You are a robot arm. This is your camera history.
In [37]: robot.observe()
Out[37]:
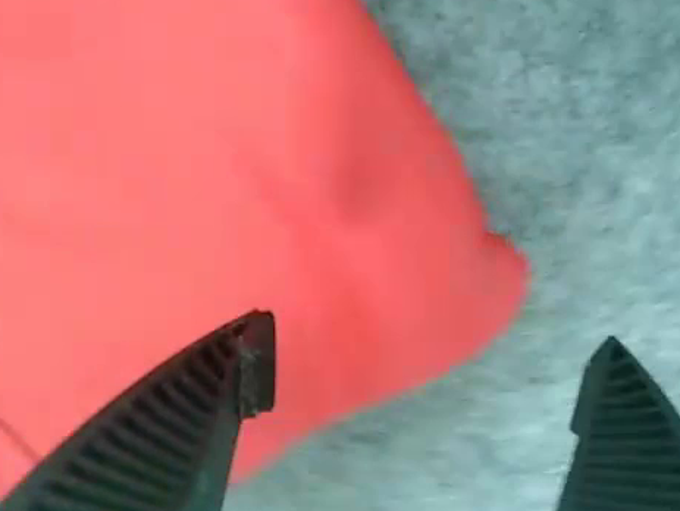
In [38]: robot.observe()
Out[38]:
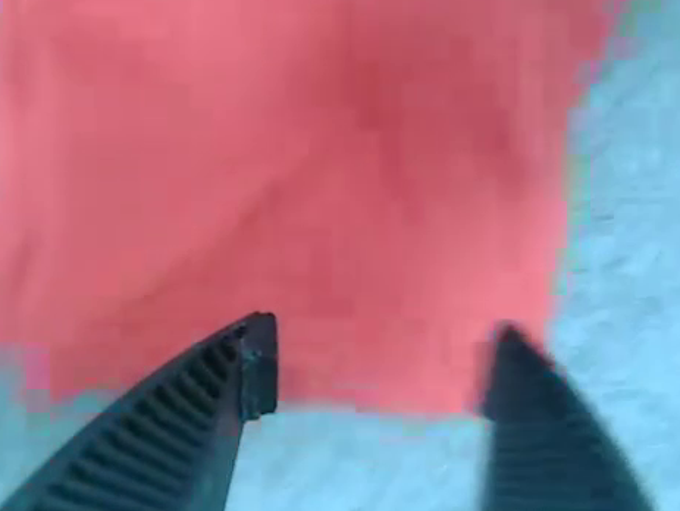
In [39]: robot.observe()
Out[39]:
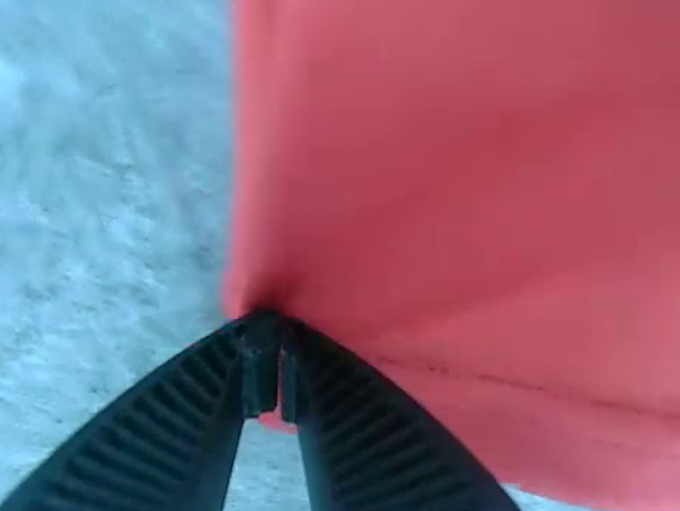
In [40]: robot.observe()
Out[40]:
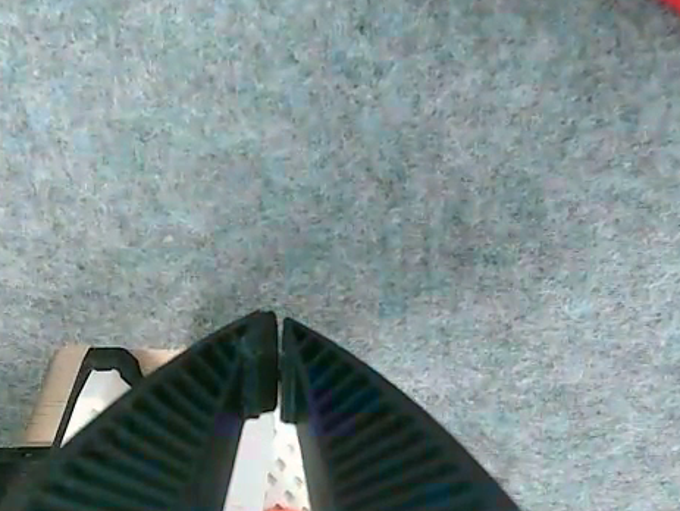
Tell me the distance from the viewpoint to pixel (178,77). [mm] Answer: 181
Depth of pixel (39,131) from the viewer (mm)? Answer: 192
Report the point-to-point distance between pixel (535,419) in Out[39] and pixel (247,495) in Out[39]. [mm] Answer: 87
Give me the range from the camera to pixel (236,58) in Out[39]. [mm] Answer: 111
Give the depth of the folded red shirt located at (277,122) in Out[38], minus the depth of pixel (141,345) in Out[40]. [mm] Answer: -44
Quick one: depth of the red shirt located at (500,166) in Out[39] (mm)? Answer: 113
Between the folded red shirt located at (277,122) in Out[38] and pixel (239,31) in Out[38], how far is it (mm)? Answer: 27
